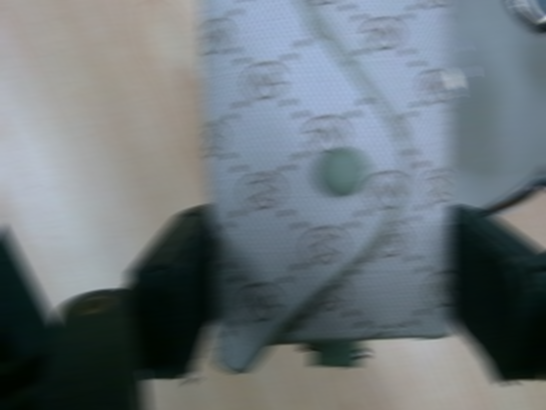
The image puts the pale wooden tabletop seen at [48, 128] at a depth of 0.217 metres.
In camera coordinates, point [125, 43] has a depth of 0.215 metres.
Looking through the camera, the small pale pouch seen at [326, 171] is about 0.071 metres away.
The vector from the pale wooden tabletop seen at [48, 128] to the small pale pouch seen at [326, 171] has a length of 0.203 metres.
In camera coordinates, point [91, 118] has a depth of 0.216 metres.
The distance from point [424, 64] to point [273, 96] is 0.031 metres.
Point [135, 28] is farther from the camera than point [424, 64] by 0.142 metres.
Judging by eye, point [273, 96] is 0.072 metres from the camera.
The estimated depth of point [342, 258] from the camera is 0.071 metres.
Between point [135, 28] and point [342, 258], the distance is 0.202 metres.
